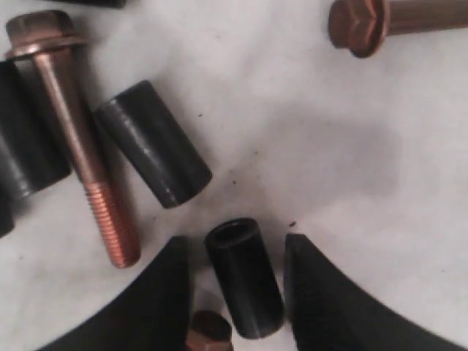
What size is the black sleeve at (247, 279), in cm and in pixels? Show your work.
True size ≈ 3.8 cm
Edges: (226, 222), (269, 335)
Apparent size = sqrt((269 - 226)^2 + (335 - 222)^2) = 121 px
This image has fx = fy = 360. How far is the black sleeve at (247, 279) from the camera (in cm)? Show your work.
Distance = focal length * true size / apparent size = 360 * 3.8 / 121 = 11.3 cm
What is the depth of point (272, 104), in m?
0.12
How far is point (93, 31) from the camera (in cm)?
10.5
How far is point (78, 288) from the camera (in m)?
0.12
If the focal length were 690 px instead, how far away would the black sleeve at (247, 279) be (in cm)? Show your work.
Distance = focal length * true size / apparent size = 690 * 3.8 / 121 = 21.7 cm
